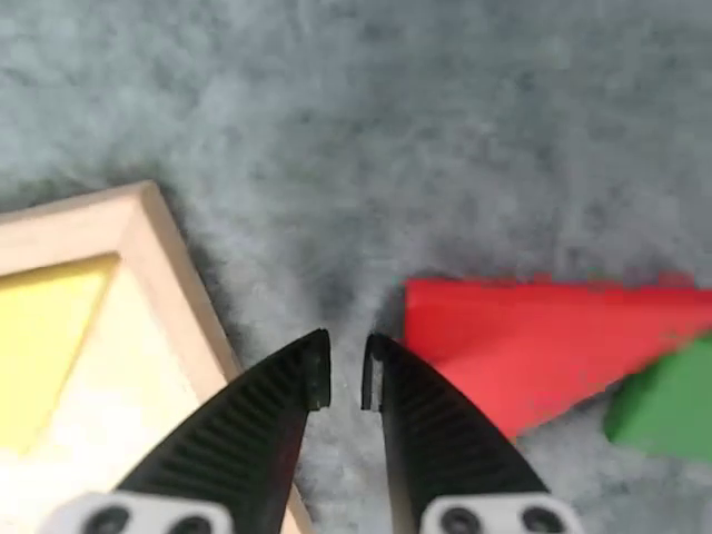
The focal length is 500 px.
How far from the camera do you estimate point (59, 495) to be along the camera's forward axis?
0.162m

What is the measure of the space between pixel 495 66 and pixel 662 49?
3.1 centimetres

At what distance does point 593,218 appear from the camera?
0.112 metres

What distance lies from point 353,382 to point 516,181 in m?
0.068

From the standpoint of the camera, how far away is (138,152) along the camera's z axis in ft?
0.359

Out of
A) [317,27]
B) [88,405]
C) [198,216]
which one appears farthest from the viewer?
[88,405]

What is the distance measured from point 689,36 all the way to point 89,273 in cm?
13.2

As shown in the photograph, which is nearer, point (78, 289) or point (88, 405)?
point (78, 289)

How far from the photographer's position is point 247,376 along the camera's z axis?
10.5 cm

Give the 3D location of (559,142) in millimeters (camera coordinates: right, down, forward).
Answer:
(43, -24, 104)

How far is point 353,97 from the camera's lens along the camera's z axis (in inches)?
4.01

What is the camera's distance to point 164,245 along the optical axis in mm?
111

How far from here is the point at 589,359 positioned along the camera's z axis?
0.122 meters

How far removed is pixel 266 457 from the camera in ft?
0.289

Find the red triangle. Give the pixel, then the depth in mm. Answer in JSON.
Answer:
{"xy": [534, 346], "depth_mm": 121}

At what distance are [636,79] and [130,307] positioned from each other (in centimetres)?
12.4

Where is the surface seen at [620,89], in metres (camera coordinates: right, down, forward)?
(0.053, -0.034, 0.099)

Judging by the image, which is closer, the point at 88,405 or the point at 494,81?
the point at 494,81
